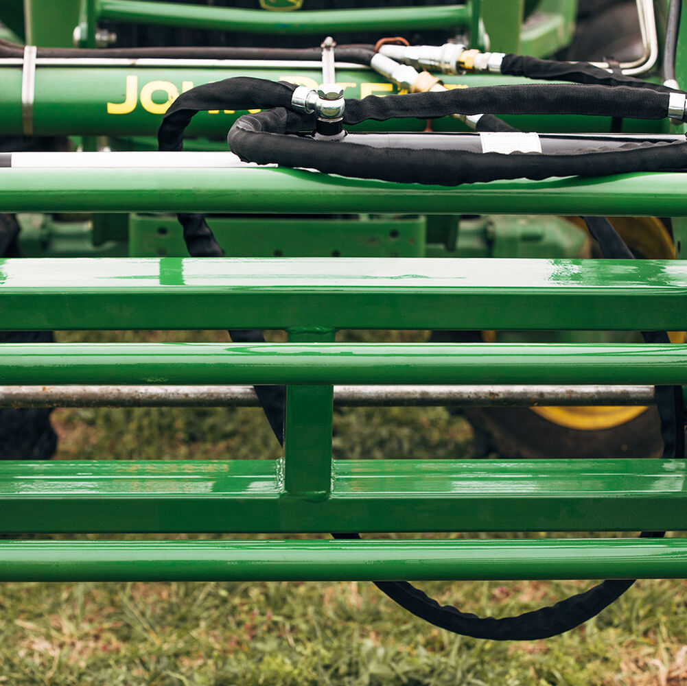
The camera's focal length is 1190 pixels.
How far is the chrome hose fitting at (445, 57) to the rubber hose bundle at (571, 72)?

20 centimeters

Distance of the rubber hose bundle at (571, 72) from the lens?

176 centimeters

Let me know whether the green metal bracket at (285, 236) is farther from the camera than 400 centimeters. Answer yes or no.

no

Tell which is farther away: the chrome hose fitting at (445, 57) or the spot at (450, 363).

the chrome hose fitting at (445, 57)

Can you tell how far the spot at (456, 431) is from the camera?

270 centimeters

